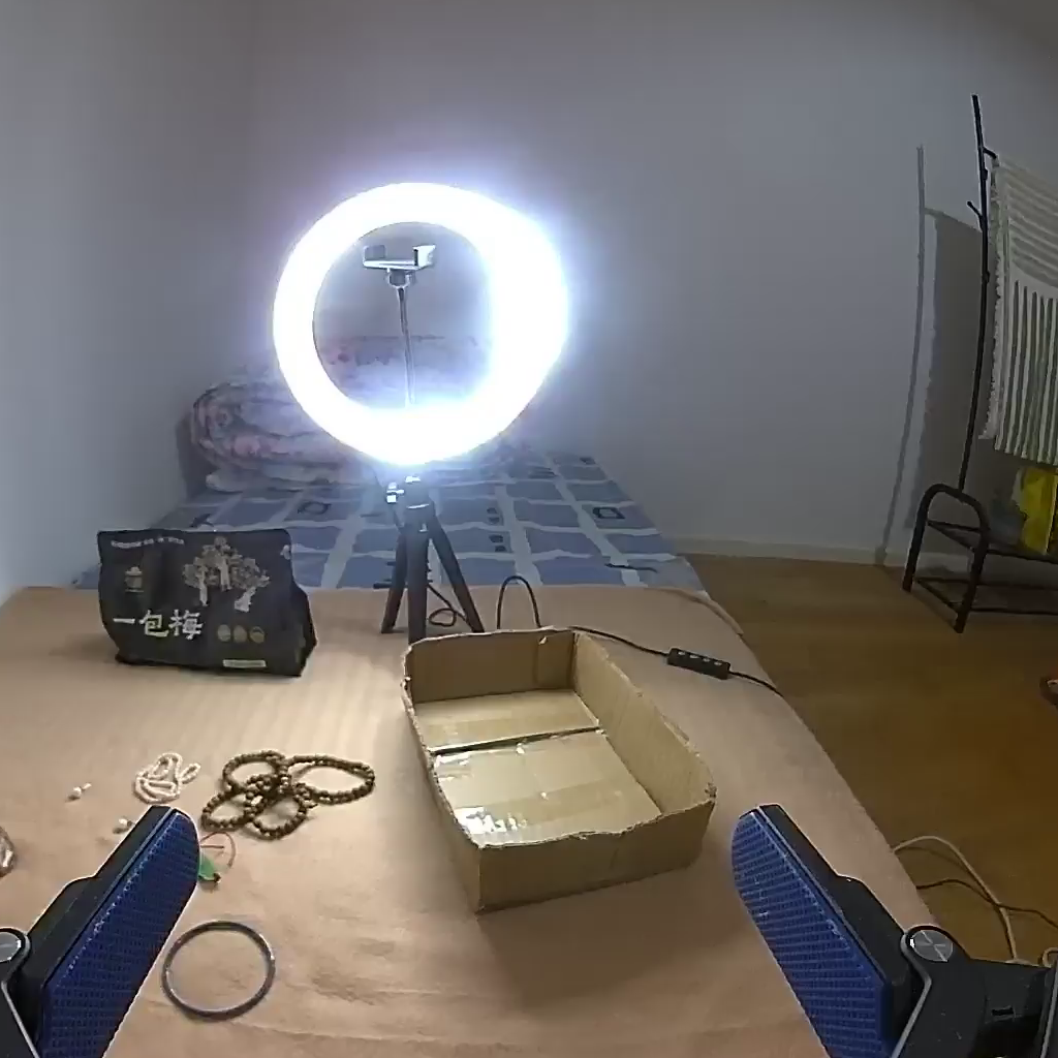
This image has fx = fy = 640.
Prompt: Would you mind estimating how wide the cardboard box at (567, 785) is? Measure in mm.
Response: Approximately 186 mm

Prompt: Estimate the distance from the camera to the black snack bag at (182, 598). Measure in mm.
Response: Approximately 613 mm

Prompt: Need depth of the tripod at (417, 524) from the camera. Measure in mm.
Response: Approximately 609 mm

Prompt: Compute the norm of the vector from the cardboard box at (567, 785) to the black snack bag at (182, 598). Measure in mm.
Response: Approximately 424 mm

